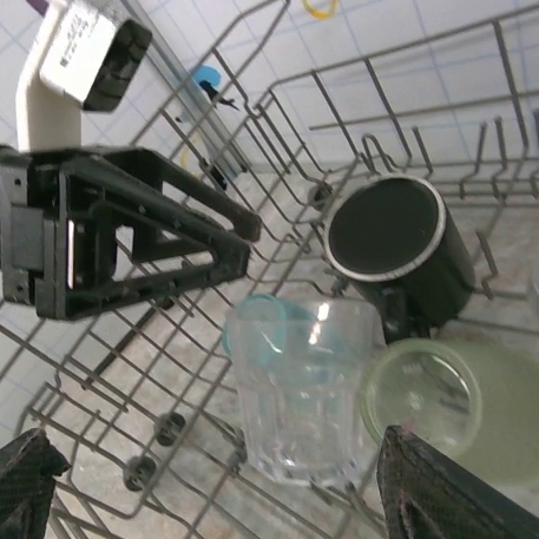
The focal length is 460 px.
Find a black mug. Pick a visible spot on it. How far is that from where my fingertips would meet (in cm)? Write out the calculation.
Where the fingertips would meet: pixel (214, 452), depth ≈ 9.5 cm
Black mug: pixel (395, 244), depth ≈ 29.4 cm
Forward = object depth - fingertip depth = 29.4 - 9.5 = 19.9 cm
Right of the fingertips ≈ 12.0 cm
Down from the fingertips ≈ -6.0 cm
Straight-line distance = √(forward² + right² + down²) = √(19.9² + 12.0² + (-6.0)²) = 24.0 cm
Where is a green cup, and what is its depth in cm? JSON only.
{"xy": [485, 403], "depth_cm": 19.7}
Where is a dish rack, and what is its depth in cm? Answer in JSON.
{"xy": [159, 488], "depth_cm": 45.2}
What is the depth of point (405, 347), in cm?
22.6
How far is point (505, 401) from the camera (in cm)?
20.7
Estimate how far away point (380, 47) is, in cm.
48.0
